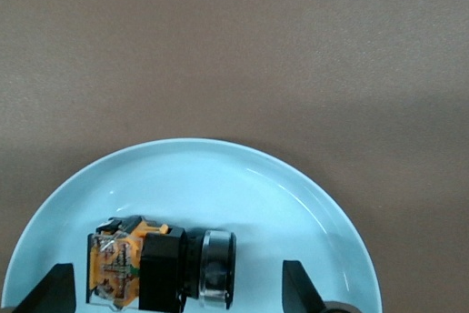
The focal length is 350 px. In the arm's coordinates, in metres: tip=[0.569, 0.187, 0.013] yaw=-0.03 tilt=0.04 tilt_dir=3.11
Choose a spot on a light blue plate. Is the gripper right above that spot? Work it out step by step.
Light blue plate: at (186, 182)
Spot straight below the gripper: (180, 269)
Offset right in the image ≈ 0.002 m
Offset up in the image ≈ 0.036 m
Image right, in the arm's axes = (cos(yaw), sin(yaw)) = (cos(-0.03), sin(-0.03)) = (1.000, -0.030)
Image up, in the arm's axes = (-sin(yaw), cos(yaw)) = (0.030, 1.000)
Move = offset right × image right + offset up × image up = 0.002 × (1.000, -0.030) + 0.036 × (0.030, 1.000) = (0.003, 0.036) m
Target = tip + move = (0.569, 0.187) + (0.003, 0.036) = (0.572, 0.223) m
Length of the move = √(0.003² + 0.036²) = 0.036 m
Lined up (within 0.02 m)? 0.036 ≥ 0.02, so no
